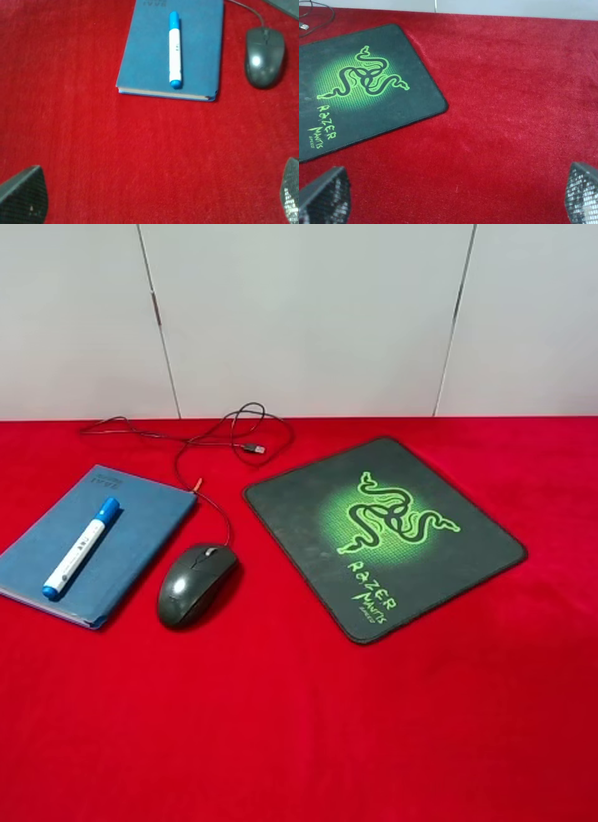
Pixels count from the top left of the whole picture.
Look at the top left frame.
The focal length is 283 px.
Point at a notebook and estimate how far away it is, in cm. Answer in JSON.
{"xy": [144, 56], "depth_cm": 46.2}
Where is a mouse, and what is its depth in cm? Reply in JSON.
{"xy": [265, 56], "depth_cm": 42.2}
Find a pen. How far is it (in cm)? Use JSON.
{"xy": [173, 49], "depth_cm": 44.6}
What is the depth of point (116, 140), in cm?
41.8
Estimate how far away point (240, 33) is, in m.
0.486
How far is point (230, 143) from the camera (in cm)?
39.9
